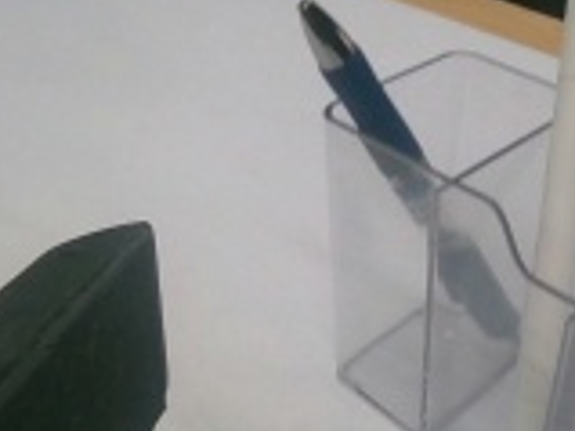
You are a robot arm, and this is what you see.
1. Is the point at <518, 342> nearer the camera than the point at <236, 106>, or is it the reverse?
Going with the point at <518, 342>.
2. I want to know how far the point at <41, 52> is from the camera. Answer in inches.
About 19.5 inches.
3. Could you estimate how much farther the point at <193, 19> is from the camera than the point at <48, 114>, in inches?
3.8 inches farther.
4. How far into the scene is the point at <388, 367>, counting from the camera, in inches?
That's 9.5 inches.
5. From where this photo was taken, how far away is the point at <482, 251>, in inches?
Maybe 7.2 inches.
